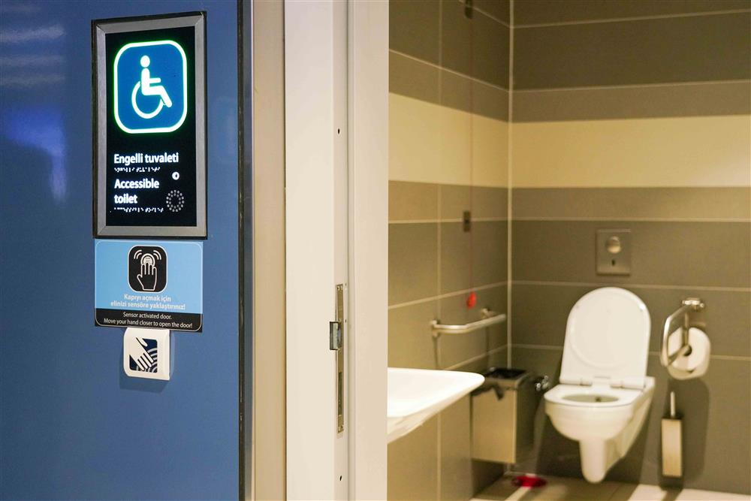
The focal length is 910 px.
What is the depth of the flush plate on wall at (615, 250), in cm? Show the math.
Edge pixels: (613, 229), (613, 275)
True size ≈ 22.0 cm
Size in the image = 275 - 229 = 46 px
Distance from the camera = focal length · true size / size in the image = 910 · 22.0 / 46 = 435.2 cm
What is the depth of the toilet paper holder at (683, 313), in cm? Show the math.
Edge pixels: (688, 298), (667, 367)
True size ≈ 32.9 cm
Size in the image = √((688 - 667)² + (367 - 298)²) = 72 px
Distance from the camera = focal length · true size / size in the image = 910 · 32.9 / 72 = 415.8 cm
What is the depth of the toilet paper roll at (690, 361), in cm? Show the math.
Edge pixels: (690, 327), (690, 379)
True size ≈ 23.4 cm
Size in the image = 379 - 327 = 52 px
Distance from the camera = focal length · true size / size in the image = 910 · 23.4 / 52 = 409.5 cm
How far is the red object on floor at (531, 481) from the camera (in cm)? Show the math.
Edge pixels: (512, 479), (546, 482)
True size ≈ 17.0 cm
Size in the image = √((546 - 512)² + (482 - 479)²) = 34 px
Distance from the camera = focal length · true size / size in the image = 910 · 17.0 / 34 = 455.0 cm
